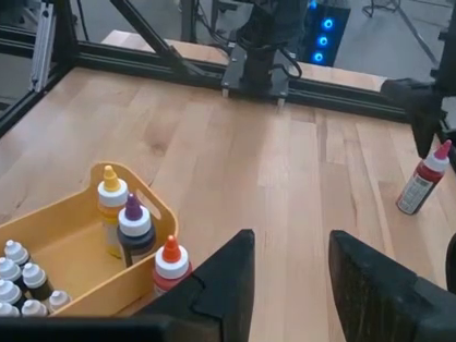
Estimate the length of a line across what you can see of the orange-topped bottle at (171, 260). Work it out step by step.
Real size ≈ 3.5 cm
Opposite edges: (153, 275), (185, 251)
Size in pixels = sqrt((185 - 153)^2 + (275 - 251)^2) = 40 px
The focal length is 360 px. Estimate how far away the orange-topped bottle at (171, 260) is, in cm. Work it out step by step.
Depth = focal length * real size / size in pixels = 360 * 3.5 / 40 = 31.5 cm
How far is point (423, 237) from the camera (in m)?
0.483
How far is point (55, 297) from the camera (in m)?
0.306
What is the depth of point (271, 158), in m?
0.560
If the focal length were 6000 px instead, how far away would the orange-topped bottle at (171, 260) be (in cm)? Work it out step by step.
Depth = focal length * real size / size in pixels = 6000 * 3.5 / 40 = 525.0 cm
